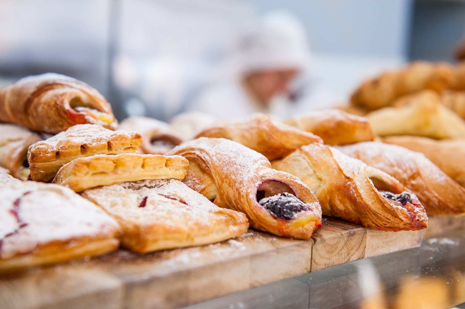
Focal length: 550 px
Of the two, the spot at column 269, row 151 and the chocolate croissant at column 250, row 187, the one nearest the camera is the chocolate croissant at column 250, row 187.
The z-distance from the camera to the glazed pastry at column 166, row 215 is 31.1 centimetres.
The estimated depth of the croissant at column 354, row 189 from the camera is 36.7 centimetres.
The direct distance between the chocolate croissant at column 250, row 187 and the croissant at column 354, row 189 works out to 7.6 centimetres.
The z-distance from the camera to the spot at column 291, row 206 is 33.4 centimetres.
As the crow flies, the spot at column 337, row 242 to the glazed pastry at column 166, row 215 is 11.0 centimetres.
The spot at column 106, row 196 is at a depth of 31.9 centimetres.
